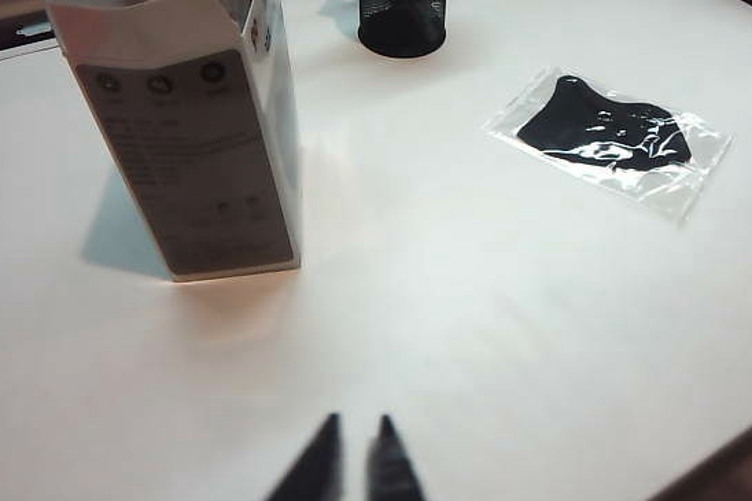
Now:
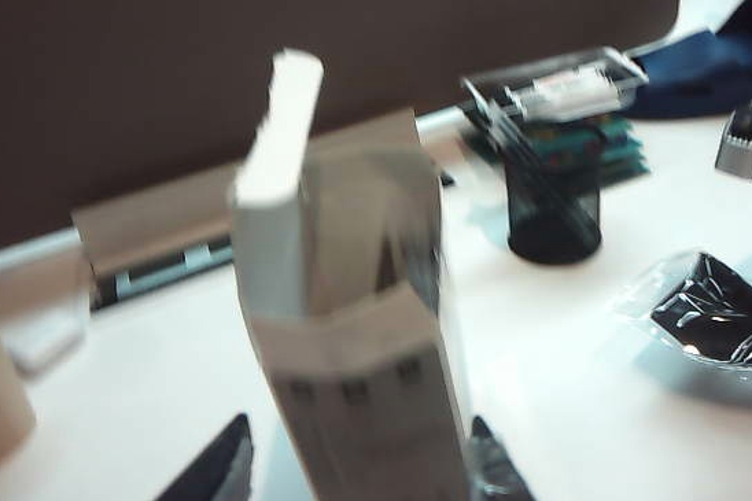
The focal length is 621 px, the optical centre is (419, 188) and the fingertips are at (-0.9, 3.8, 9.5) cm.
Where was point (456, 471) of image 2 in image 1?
[266, 177]
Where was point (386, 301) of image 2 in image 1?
out of view
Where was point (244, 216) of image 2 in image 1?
out of view
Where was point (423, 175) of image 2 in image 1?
out of view
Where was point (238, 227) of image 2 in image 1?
out of view
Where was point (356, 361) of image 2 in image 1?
[159, 55]
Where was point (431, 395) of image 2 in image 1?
[237, 101]
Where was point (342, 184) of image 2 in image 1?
out of view
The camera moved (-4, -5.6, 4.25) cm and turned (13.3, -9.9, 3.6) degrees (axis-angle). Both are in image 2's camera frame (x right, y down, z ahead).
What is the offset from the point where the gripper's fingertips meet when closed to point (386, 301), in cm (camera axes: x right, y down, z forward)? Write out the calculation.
In image 1: out of view, so can't triangulate
Depth ≈ 24.1 cm
Right of the camera = (x - centre x) · depth / focal length = (386 - 419) · 24.1 / 621 = -1.3 cm
Down from the camera = (y - centre y) · depth / focal length = (301 - 188) · 24.1 / 621 = 4.4 cm
Offset = (right, down, depth) - fingertips = (-1.3, 4.4, 24.1) - (-0.9, 3.8, 9.5) = (-0.4, 0.6, 14.6) cm
Between the fingers? no
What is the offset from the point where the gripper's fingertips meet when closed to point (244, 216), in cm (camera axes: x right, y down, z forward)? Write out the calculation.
In image 1: out of view, so can't triangulate
Depth ≈ 22.1 cm
Right of the camera = (x - centre x) · depth / focal length = (244 - 419) · 22.1 / 621 = -6.2 cm
Down from the camera = (y - centre y) · depth / focal length = (216 - 188) · 22.1 / 621 = 1.0 cm
Offset = (right, down, depth) - fingertips = (-6.2, 1.0, 22.1) - (-0.9, 3.8, 9.5) = (-5.3, -2.8, 12.6) cm
Between the fingers? no
